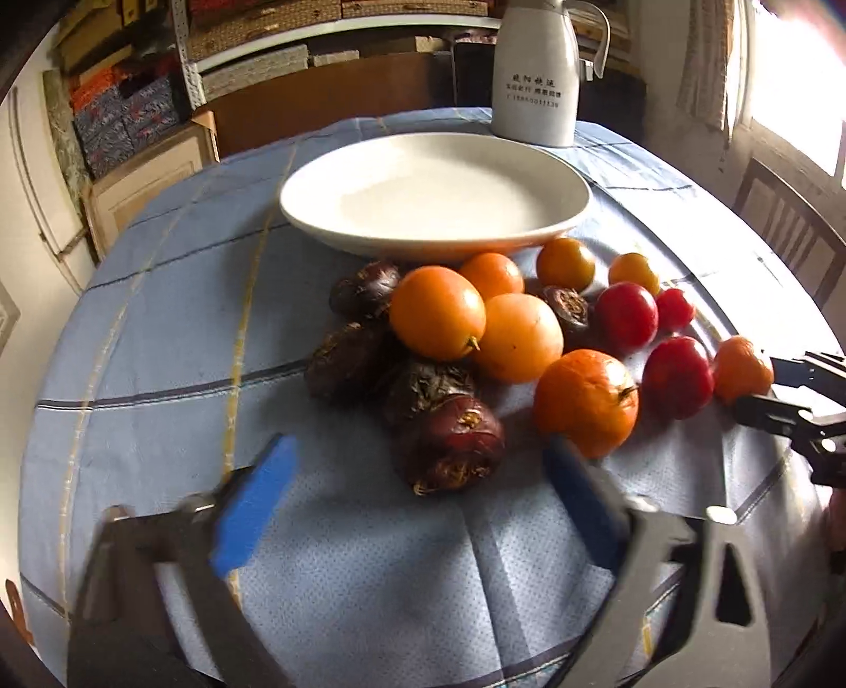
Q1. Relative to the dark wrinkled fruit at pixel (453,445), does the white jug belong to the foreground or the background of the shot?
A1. the background

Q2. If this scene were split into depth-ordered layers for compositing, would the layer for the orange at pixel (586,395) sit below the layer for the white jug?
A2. no

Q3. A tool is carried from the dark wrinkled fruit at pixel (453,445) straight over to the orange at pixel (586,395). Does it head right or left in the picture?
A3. right

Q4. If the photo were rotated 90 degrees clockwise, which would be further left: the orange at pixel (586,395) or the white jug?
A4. the orange

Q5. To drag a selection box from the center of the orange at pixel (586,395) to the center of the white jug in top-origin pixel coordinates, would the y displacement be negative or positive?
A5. negative

